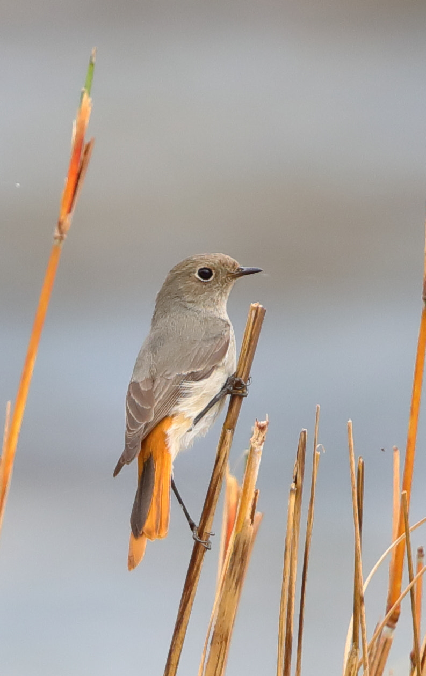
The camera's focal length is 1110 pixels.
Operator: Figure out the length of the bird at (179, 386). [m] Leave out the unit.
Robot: 0.149
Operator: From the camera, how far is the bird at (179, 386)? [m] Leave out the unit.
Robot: 0.504
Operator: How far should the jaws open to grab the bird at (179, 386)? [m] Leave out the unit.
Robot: 0.052
